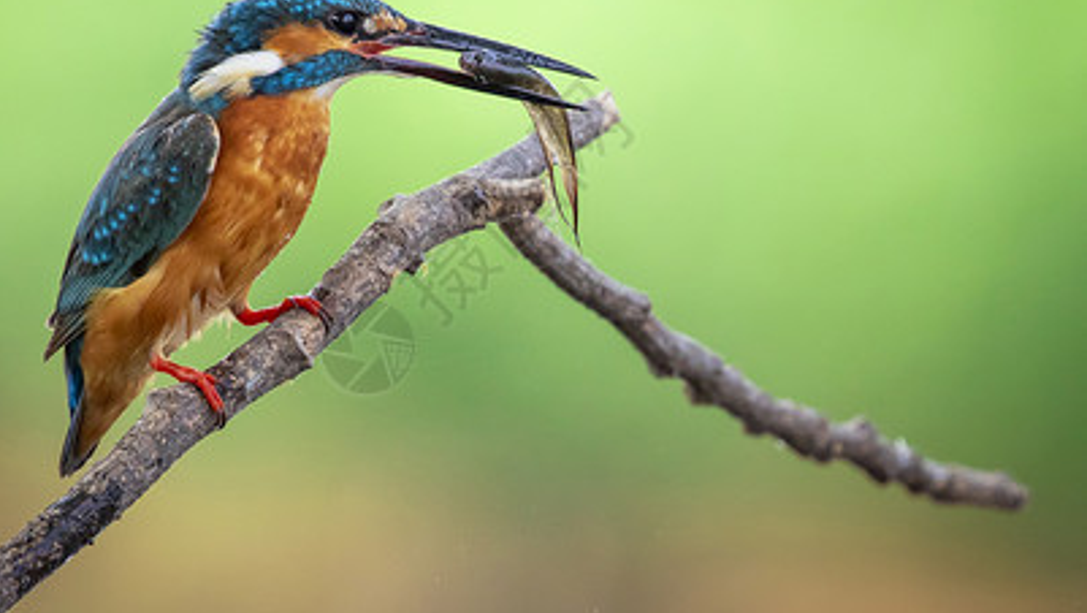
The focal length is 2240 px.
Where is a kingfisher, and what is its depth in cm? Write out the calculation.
Position in the image: (226, 188)
Endpoints: (63, 476), (383, 4)
Size in the image = √((383 - 63)² + (476 - 4)²) = 570 px
Real size ≈ 13.0 cm
Depth = focal length × real size / size in the image = 2240 × 13.0 / 570 = 51.1 cm
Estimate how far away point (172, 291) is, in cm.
51.2
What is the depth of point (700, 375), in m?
0.57
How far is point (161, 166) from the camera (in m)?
0.51
